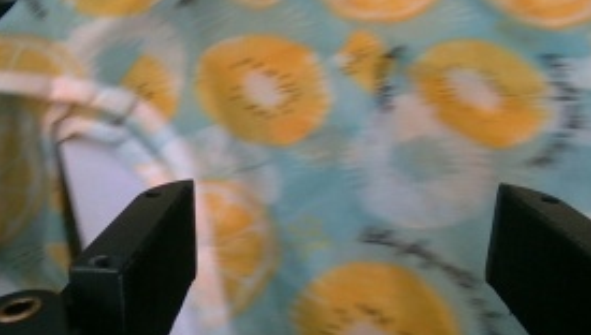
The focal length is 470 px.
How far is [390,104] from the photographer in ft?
0.512

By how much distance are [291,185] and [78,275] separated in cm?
8.5

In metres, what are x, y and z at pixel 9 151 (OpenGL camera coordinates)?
(-0.102, 0.006, -0.166)

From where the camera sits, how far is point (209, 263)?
0.443 feet

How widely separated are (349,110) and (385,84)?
0.053 feet

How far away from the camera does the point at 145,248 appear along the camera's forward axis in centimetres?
7.3

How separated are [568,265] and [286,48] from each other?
0.125 meters

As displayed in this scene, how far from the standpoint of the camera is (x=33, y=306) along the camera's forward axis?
0.063m

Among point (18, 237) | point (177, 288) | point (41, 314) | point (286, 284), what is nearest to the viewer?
point (41, 314)

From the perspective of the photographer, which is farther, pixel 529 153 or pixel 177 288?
pixel 529 153

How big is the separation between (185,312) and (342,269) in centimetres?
4.5

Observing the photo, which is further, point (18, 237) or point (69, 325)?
point (18, 237)

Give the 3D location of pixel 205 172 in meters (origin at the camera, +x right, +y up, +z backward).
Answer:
(-0.029, -0.002, -0.150)

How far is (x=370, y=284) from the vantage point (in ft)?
0.420

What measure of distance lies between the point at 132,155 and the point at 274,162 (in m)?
0.048

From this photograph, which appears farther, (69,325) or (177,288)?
(177,288)

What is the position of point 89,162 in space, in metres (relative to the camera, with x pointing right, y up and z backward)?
(-0.069, 0.002, -0.157)

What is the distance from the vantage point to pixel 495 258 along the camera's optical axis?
0.094 m

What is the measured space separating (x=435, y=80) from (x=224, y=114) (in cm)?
7.3

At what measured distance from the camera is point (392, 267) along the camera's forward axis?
0.425 ft

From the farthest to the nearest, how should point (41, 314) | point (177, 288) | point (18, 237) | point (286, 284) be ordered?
point (18, 237) → point (286, 284) → point (177, 288) → point (41, 314)

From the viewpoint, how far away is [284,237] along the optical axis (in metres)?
0.137

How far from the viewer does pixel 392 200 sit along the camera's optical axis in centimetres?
13.9
